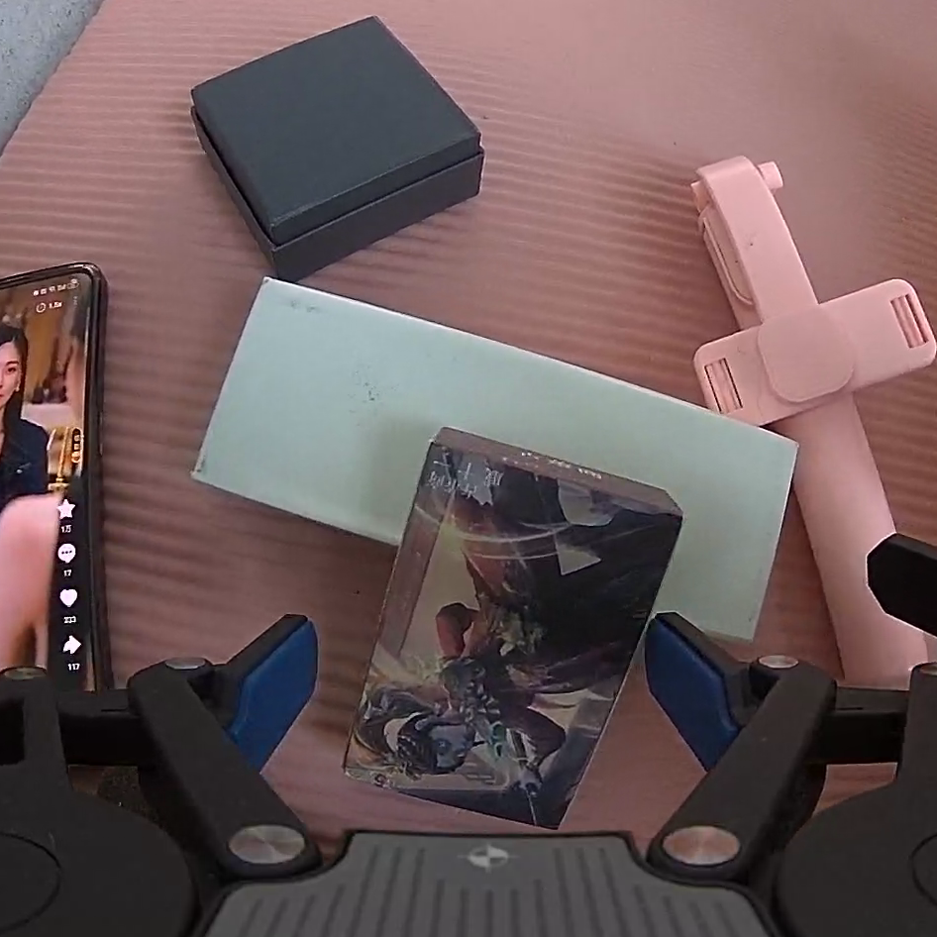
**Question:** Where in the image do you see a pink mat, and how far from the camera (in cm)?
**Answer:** (581, 88), 26.9 cm

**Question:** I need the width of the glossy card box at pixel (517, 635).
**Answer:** ~5.2 cm

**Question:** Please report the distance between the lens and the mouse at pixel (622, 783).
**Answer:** The camera can't see the mouse from here.

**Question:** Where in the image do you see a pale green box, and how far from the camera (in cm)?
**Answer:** (482, 407), 18.1 cm

